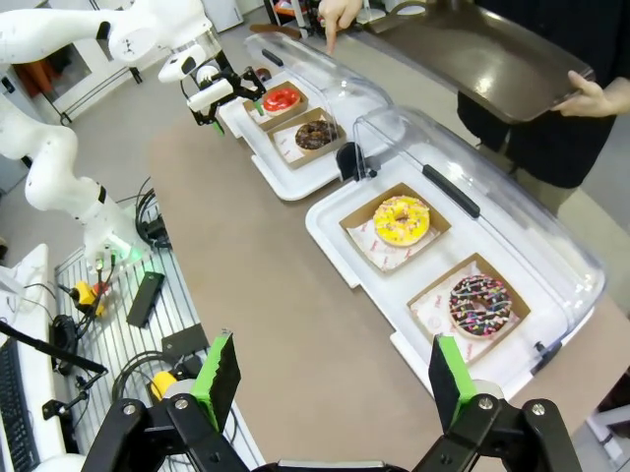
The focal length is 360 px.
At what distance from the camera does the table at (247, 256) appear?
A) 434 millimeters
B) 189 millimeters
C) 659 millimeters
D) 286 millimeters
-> C)
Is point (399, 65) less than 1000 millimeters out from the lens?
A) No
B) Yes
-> A)
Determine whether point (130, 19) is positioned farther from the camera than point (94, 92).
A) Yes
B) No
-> B)
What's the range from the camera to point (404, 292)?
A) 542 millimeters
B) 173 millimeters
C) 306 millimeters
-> A)
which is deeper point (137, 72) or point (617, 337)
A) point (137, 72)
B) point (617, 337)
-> A)
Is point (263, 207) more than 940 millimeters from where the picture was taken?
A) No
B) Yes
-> A)
